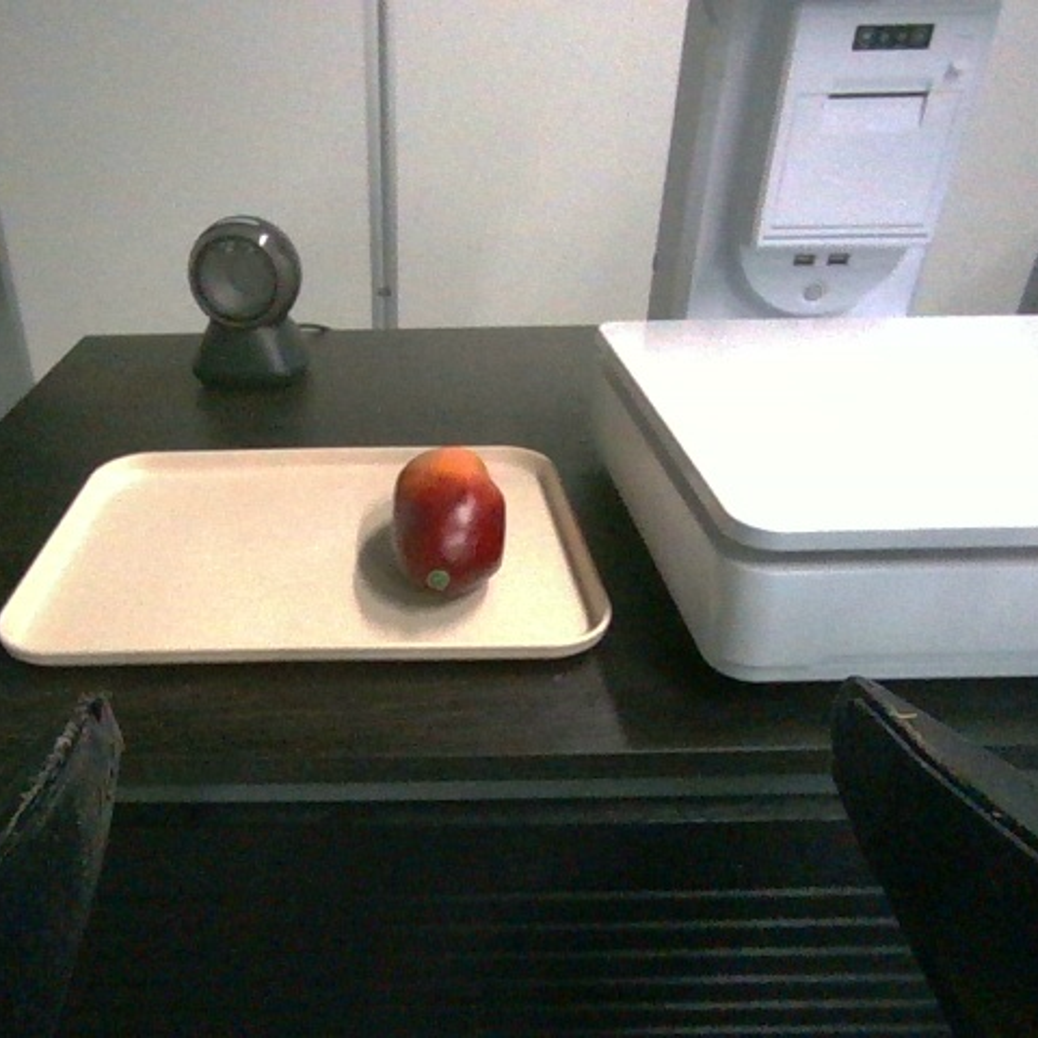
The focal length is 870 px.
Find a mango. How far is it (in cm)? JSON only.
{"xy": [448, 522], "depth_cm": 42.6}
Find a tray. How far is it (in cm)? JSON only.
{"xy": [223, 563], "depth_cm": 48.8}
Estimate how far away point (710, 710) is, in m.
0.373
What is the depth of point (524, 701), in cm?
38.5
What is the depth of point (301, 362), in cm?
75.1
